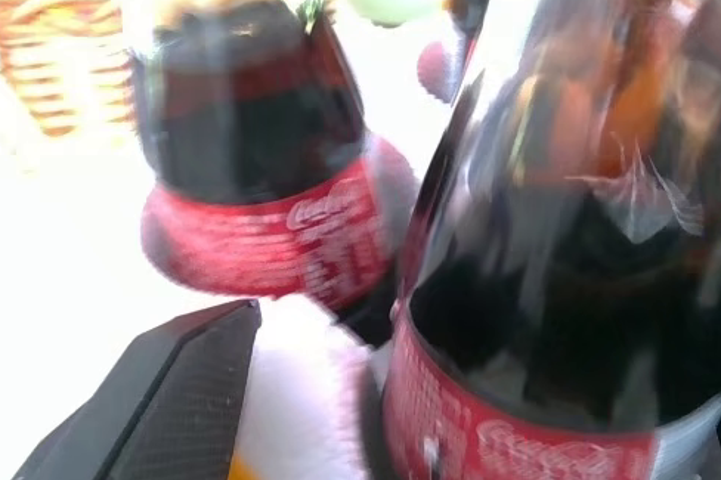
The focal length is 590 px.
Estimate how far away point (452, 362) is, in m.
0.069
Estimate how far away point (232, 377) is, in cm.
8.8
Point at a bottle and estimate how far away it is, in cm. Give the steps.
Position in the image: (278, 198)
Edge pixels: (141, 143), (363, 120)
Span in the image = sqrt((363 - 141)^2 + (143 - 120)^2) = 223 px
Physical span ≈ 4.4 cm
Distance = focal length * physical span / span in the image = 590 * 4.4 / 223 = 11.6 cm
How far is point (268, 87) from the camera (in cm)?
10.5
